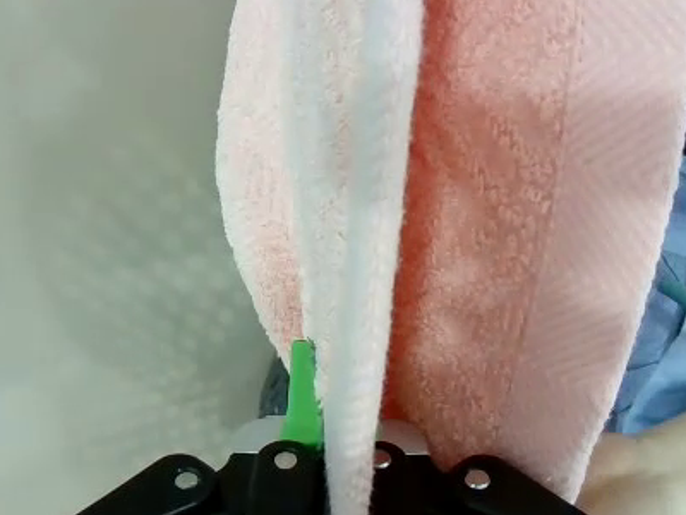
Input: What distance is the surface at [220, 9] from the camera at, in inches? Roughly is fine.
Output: Around 16 in.
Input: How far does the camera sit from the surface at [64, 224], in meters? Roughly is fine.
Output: Around 0.44 m.
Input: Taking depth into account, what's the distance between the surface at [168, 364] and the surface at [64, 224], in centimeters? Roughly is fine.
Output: Around 15 cm.
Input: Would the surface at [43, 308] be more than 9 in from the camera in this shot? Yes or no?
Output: Yes.
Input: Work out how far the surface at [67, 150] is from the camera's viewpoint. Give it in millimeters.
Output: Around 423 mm.
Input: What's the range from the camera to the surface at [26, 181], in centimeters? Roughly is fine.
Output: Around 42 cm.
